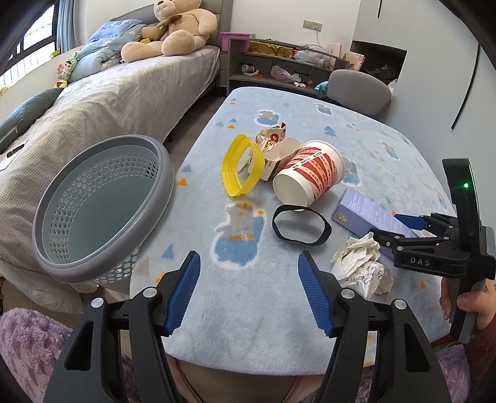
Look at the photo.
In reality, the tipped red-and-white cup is 6.1 centimetres wide.
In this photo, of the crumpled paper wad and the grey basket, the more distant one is the grey basket.
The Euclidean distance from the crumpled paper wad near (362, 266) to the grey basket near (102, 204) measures 47.0 centimetres.
